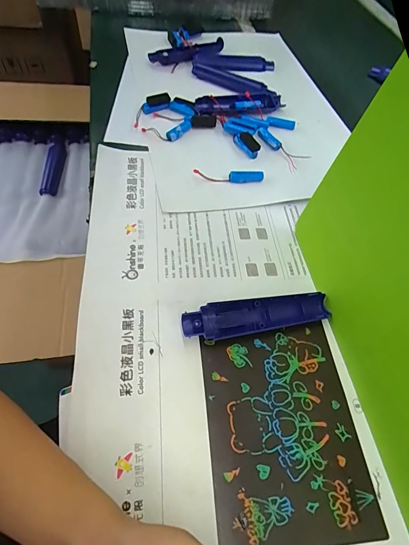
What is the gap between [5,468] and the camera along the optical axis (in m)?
0.25

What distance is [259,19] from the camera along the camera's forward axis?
779 millimetres

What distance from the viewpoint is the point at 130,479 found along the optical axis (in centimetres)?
28.9

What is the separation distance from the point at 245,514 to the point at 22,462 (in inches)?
7.27

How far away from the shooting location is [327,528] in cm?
28.6

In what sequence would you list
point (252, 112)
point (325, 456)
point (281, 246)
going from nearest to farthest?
point (325, 456) < point (281, 246) < point (252, 112)

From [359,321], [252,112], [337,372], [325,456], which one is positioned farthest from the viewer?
[252,112]

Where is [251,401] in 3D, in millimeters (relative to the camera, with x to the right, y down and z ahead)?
(46, 128, 337)

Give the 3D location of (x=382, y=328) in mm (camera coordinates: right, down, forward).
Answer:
(205, 65, 390)

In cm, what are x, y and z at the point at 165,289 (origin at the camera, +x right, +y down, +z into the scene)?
(-4.6, 2.0, 39.5)

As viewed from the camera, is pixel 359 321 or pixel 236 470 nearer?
pixel 236 470

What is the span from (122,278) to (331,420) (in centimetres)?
26.8

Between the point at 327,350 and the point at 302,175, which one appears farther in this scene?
the point at 302,175

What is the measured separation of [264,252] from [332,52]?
0.91 metres

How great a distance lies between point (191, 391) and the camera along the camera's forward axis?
33.1 centimetres

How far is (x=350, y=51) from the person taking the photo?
1043 millimetres

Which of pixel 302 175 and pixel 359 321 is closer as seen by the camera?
pixel 359 321

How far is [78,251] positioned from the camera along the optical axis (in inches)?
21.88

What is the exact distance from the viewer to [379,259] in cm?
38.3

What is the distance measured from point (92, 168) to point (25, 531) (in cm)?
41.7

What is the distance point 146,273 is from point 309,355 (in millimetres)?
206

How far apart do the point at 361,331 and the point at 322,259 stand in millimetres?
95

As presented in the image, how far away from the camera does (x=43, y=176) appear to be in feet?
2.37
